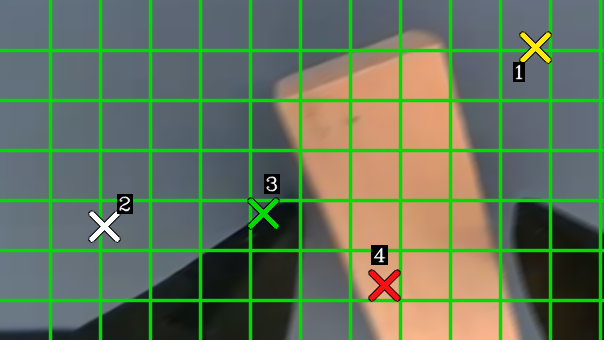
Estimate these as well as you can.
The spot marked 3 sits 0.102 m from the camera.
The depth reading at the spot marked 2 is 0.101 m.
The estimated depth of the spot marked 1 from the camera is 0.091 m.
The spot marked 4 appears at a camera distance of 0.090 m.
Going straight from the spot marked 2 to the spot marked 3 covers 0.030 m.
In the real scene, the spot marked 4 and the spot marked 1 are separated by 0.054 m, point to point.
